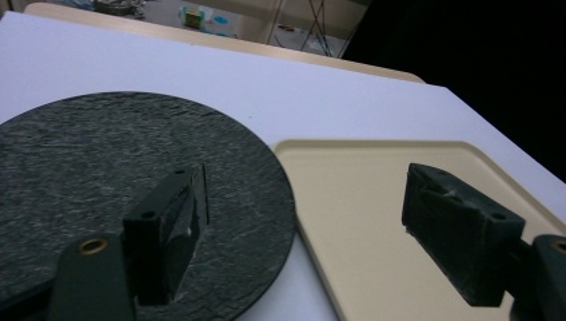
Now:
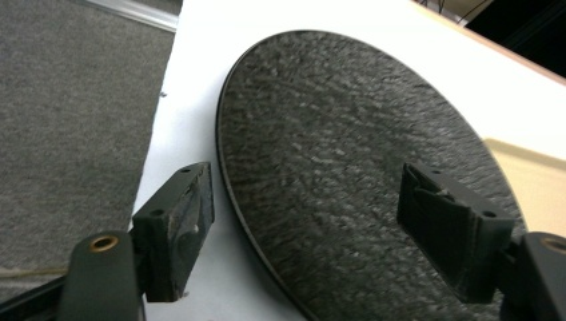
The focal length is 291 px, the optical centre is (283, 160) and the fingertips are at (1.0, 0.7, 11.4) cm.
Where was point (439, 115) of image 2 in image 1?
[228, 133]
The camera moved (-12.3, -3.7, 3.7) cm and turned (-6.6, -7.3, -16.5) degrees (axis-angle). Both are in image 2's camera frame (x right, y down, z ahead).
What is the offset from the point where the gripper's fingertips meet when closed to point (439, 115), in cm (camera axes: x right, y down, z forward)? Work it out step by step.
Match in image 1: (228, 133)
Lens distortion: small
Corrected for the turn = (228, 133) rotated by (6.6, 7.3, 16.5) degrees = (279, 90)
Parallax in x = 279 - 439 = -160 px
Pixels from centre = 279 - 283 = -4 px
Depth = (focal length · move right - pixels from centre · move ahead) / parallax = (291 · (-12.3) - (-4) · 3.7) / (-160) = (-3579.3 - (-14.8)) / (-160) = -3564.5 / (-160) = 22.3 cm
Right of the camera ≈ 12.1 cm
Down from the camera ≈ -3.5 cm
Offset = (right, down, depth) - fingertips = (12.1, -3.5, 22.3) - (1.0, 0.7, 11.4) = (11.1, -4.2, 10.9) cm
If I closed now, would that point be between the fingertips? no
